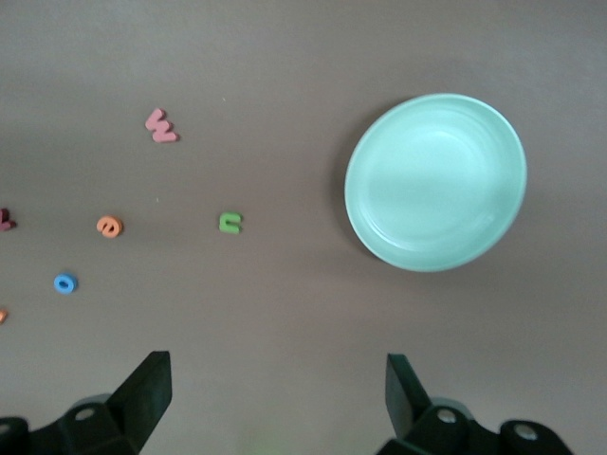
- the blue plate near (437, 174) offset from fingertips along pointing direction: 262 mm
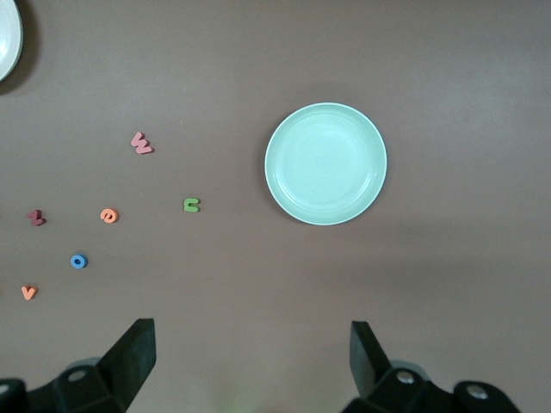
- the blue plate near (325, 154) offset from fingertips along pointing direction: 405 mm
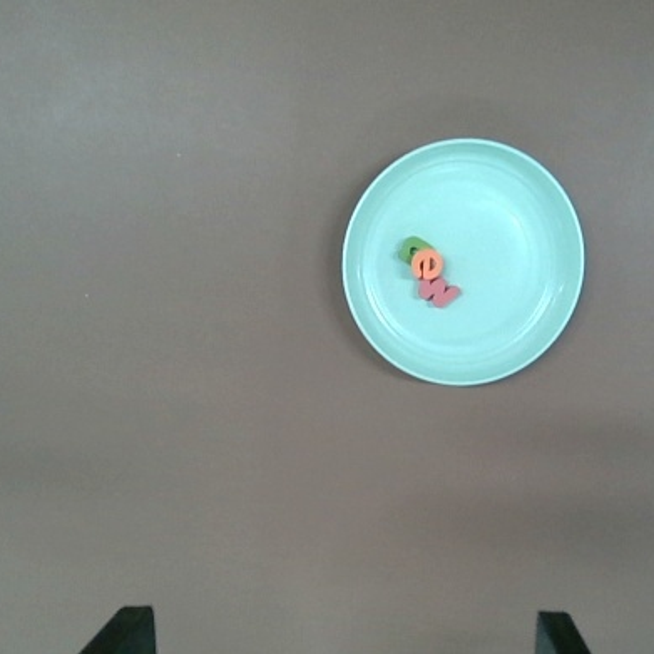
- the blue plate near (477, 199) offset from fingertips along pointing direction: 391 mm
